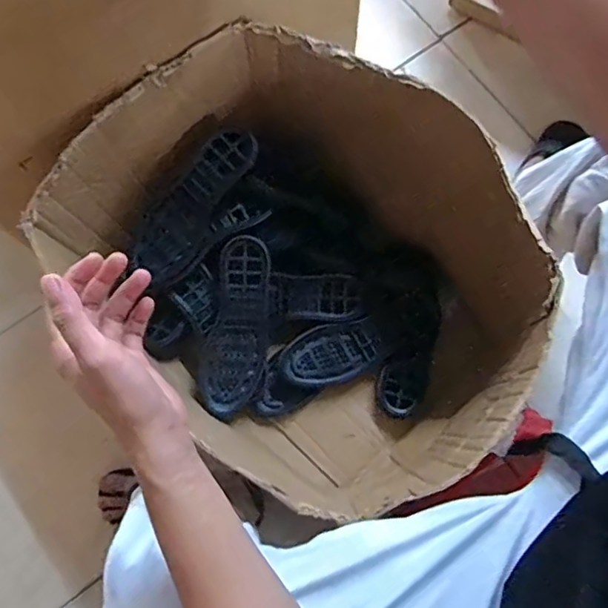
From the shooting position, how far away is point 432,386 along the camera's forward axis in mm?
841

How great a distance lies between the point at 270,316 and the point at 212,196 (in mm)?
191

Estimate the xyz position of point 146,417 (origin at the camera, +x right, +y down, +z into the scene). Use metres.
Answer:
(-0.093, 0.066, 0.325)

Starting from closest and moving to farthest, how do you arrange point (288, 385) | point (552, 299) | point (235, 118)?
point (552, 299) → point (235, 118) → point (288, 385)

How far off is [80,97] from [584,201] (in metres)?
0.585

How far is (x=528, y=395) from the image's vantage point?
21.11 inches

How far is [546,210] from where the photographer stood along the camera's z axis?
66.1cm

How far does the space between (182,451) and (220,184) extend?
489 mm

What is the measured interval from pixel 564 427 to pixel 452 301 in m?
0.328

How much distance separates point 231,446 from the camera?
765 millimetres

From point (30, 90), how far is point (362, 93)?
380mm

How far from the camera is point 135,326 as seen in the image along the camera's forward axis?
0.408 meters

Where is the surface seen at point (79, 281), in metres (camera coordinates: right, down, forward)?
(-0.144, -0.015, 0.356)

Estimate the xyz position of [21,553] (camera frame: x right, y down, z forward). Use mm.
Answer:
(-424, 375, 833)

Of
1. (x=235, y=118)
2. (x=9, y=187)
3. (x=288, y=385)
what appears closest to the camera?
(x=9, y=187)

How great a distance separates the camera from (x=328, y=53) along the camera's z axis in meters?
0.638

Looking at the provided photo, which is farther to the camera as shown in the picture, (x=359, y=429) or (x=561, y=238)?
(x=359, y=429)

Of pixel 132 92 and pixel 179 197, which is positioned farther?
pixel 179 197

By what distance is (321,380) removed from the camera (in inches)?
32.99

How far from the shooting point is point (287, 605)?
0.361 metres

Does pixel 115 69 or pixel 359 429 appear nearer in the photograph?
pixel 115 69

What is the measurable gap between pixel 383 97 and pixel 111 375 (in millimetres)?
490

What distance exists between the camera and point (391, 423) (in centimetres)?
84.8
